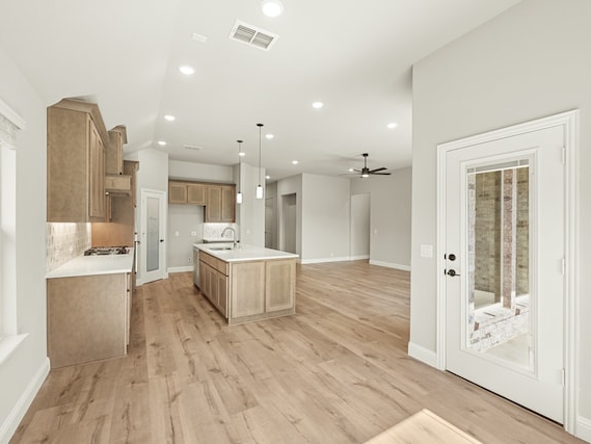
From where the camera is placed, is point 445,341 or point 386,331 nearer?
point 445,341

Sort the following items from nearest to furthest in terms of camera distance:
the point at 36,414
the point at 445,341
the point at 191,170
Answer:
the point at 36,414 < the point at 445,341 < the point at 191,170

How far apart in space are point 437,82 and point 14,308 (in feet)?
12.4

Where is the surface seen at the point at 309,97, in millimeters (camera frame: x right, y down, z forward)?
(177, -1589, 3786)

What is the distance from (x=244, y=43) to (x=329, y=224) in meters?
7.62

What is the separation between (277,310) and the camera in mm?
4201

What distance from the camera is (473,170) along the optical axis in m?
2.44

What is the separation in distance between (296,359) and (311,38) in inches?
117

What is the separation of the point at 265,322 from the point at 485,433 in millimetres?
2686

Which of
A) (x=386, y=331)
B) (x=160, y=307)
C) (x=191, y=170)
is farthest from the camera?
(x=191, y=170)

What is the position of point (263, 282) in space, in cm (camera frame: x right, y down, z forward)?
(-44, 83, 410)

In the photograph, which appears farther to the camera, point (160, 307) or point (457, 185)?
point (160, 307)

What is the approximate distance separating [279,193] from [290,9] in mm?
8762

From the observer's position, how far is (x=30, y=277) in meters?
2.34

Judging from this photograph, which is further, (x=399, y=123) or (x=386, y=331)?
(x=399, y=123)

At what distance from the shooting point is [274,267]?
13.7ft

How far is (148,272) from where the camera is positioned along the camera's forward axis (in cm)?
645

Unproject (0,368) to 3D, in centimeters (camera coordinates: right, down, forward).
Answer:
(-175, 87, 182)

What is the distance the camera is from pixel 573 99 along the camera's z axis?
1.86 meters

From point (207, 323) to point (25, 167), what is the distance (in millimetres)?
2585

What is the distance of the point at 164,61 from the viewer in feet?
9.48

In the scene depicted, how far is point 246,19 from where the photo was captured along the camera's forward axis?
7.75 feet

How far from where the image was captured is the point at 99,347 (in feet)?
9.59
